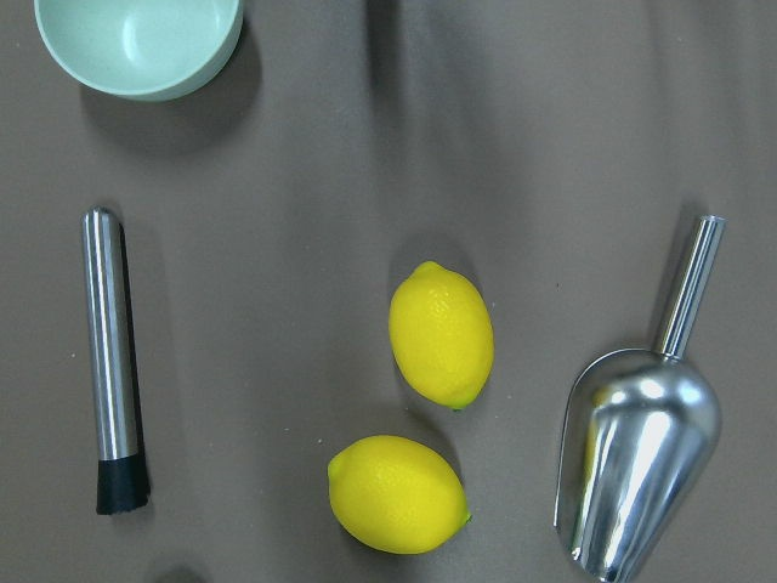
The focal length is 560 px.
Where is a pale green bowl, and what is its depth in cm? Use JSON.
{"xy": [134, 49], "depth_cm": 40.2}
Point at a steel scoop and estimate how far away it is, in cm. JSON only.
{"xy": [644, 413], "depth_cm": 35.4}
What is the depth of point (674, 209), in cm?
38.3
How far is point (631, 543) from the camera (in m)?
0.355
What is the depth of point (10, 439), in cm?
40.1
